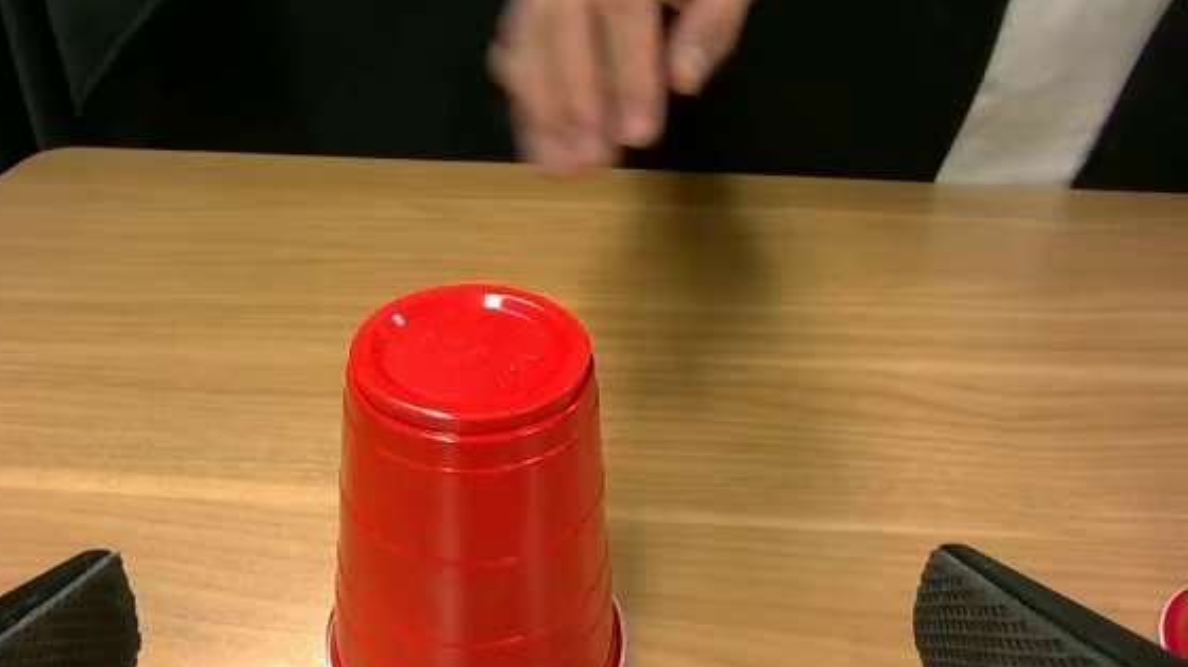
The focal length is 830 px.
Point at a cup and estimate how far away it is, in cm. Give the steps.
Position in the image: (475, 627)
Edges: (339, 529), (604, 529)
Apparent size = 604 - 339 = 265 px
True size ≈ 6.8 cm
Depth = focal length × true size / apparent size = 830 × 6.8 / 265 = 21.3 cm
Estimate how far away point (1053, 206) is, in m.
0.571
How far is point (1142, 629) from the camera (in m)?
0.273
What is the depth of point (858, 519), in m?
0.314
